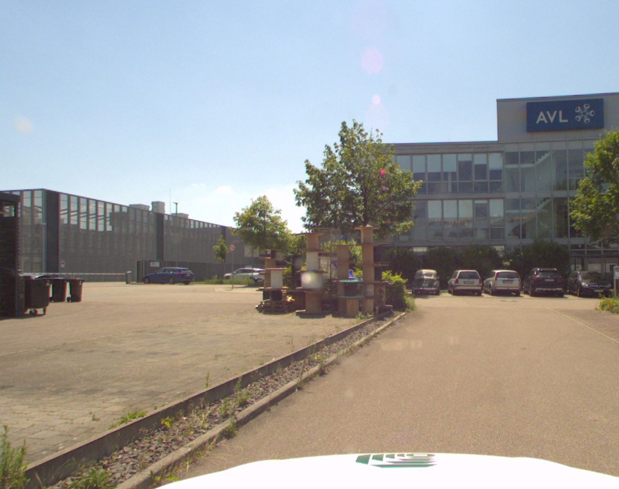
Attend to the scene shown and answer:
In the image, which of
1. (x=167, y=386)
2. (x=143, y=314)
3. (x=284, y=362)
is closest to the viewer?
(x=167, y=386)

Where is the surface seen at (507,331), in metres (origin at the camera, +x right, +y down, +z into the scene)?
(4.94, 2.12, 11.28)

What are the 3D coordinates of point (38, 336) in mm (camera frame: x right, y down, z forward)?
(-5832, 2046, 11815)

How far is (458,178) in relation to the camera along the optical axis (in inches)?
1449

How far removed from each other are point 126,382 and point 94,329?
6.79 metres

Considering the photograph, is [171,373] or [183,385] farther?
[171,373]

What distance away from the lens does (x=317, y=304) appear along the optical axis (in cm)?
1613

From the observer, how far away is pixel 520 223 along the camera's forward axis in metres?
35.3

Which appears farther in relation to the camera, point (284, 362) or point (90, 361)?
point (90, 361)

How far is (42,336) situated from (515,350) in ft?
33.3

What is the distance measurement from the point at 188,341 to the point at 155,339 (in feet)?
2.56

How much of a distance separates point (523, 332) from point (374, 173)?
17.6 metres

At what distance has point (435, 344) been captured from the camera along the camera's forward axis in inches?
384

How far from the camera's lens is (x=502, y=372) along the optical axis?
6.74 metres

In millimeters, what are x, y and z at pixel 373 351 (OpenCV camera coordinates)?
(1303, 2069, 9301)

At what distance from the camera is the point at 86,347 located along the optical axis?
9.66 m

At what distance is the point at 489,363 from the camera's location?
24.6 ft

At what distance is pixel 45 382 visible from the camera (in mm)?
6663

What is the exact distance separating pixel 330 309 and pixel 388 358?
826 centimetres

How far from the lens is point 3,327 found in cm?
1383

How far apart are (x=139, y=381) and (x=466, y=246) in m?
34.4

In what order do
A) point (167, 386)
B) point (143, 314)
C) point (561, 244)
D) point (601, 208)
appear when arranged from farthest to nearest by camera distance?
point (561, 244), point (601, 208), point (143, 314), point (167, 386)

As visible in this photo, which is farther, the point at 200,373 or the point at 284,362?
the point at 284,362
